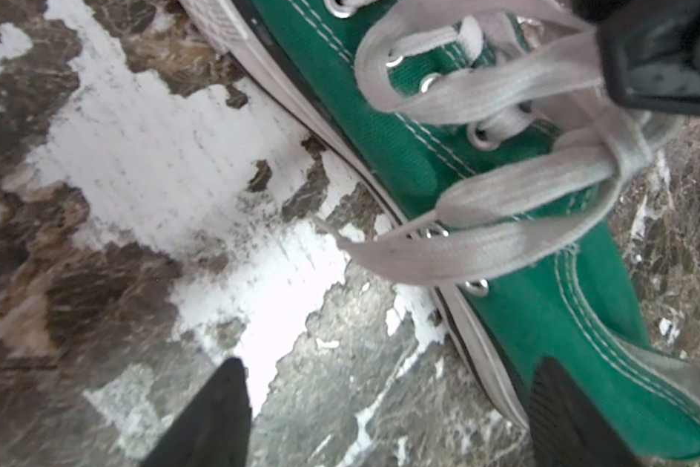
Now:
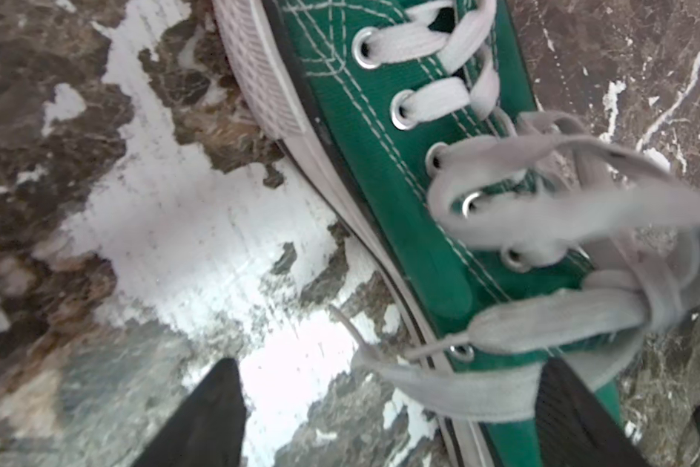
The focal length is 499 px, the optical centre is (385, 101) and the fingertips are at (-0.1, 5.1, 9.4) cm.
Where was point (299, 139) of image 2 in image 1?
[244, 47]
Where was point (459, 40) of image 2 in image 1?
out of view
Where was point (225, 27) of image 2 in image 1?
out of view
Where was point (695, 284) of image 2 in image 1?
[653, 123]
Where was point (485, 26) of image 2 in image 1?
out of view
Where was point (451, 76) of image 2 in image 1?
out of view
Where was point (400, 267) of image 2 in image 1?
[365, 161]
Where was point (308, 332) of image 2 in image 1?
[294, 246]
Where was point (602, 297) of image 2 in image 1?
[567, 157]
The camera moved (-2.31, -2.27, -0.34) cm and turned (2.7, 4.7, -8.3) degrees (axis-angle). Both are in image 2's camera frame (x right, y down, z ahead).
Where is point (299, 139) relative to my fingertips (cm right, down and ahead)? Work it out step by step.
Same point in image 1: (244, 47)
Lens distortion: small
Corrected for the turn = (244, 47) rotated by (-2.7, -4.7, 8.3) degrees = (207, 46)
Shift in y = 46 - 139 = -93 px
Pixels from centre = 46 - 101 = -55 px
Depth = (focal length · move down - pixels from centre · move ahead) / shift = (499 · (-2.27) - (-55) · (-0.34)) / (-93) = (-1132.73 - 18.7) / (-93) = -1151.43 / (-93) = 12.4 cm
Right of the camera = (x - centre x) · depth / focal length = (299 - 385) · 12.4 / 499 = -2.1 cm
Down from the camera = (y - centre y) · depth / focal length = (139 - 101) · 12.4 / 499 = 0.9 cm
From the fingertips = (right, down, depth) - fingertips = (-2.1, 0.9, 12.4) - (-0.1, 5.1, 9.4) = (-2.0, -4.2, 3.0) cm
Would closing now pinch that exact spot? no
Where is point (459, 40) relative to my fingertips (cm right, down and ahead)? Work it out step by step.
Same point in image 1: out of view, so can't triangulate
Depth ≈ 13.4 cm
Right of the camera = (x - centre x) · depth / focal length = (459 - 385) · 13.4 / 499 = 2.0 cm
Down from the camera = (y - centre y) · depth / focal length = (40 - 101) · 13.4 / 499 = -1.6 cm
From the fingertips = (right, down, depth) - fingertips = (2.0, -1.6, 13.4) - (-0.1, 5.1, 9.4) = (2.1, -6.7, 4.0) cm
Would closing now pinch that exact spot? no
